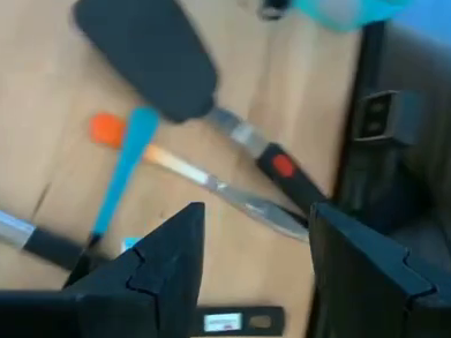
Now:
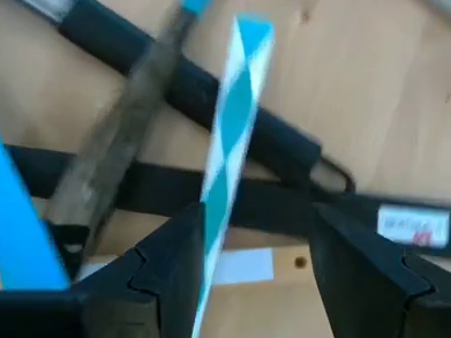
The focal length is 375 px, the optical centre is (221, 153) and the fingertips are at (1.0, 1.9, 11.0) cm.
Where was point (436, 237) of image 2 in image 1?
[234, 325]
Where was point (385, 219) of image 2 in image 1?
[209, 320]
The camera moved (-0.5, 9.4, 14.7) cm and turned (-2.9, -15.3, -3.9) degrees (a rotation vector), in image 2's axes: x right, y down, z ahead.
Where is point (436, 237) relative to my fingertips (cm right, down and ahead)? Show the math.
In image 1: (234, 325)
Lens distortion: small
Without the rotation = (234, 325) rotated by (2.9, 15.3, 3.9) degrees = (325, 313)
Parallax in x = 325 - 436 = -111 px
Pixels from centre = 325 - 221 = 104 px
Depth = (focal length * move right - pixels from centre * move ahead) / parallax = (375 * (-0.5) - 104 * 14.7) / (-111) = (-187.5 - 1528.8) / (-111) = -1716.3 / (-111) = 15.5 cm
Right of the camera = (x - centre x) * depth / focal length = (436 - 221) * 15.5 / 375 = 8.9 cm
Down from the camera = (y - centre y) * depth / focal length = (237 - 153) * 15.5 / 375 = 3.5 cm
Offset = (right, down, depth) - fingertips = (8.9, 3.5, 15.5) - (1.0, 1.9, 11.0) = (7.9, 1.6, 4.5) cm
Would the fingertips close on that exact spot? no
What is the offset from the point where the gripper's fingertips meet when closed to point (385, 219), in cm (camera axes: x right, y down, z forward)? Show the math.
In image 1: (209, 320)
Lens distortion: small
Without the rotation = (209, 320) rotated by (2.9, 15.3, 3.9) degrees = (299, 303)
Parallax in x = 299 - 385 = -86 px
Pixels from centre = 299 - 221 = 78 px
Depth = (focal length * move right - pixels from centre * move ahead) / parallax = (375 * (-0.5) - 78 * 14.7) / (-86) = (-187.5 - 1146.6) / (-86) = -1334.1 / (-86) = 15.5 cm
Right of the camera = (x - centre x) * depth / focal length = (385 - 221) * 15.5 / 375 = 6.8 cm
Down from the camera = (y - centre y) * depth / focal length = (219 - 153) * 15.5 / 375 = 2.7 cm
Offset = (right, down, depth) - fingertips = (6.8, 2.7, 15.5) - (1.0, 1.9, 11.0) = (5.8, 0.8, 4.5) cm
Would the fingertips close on that exact spot? no
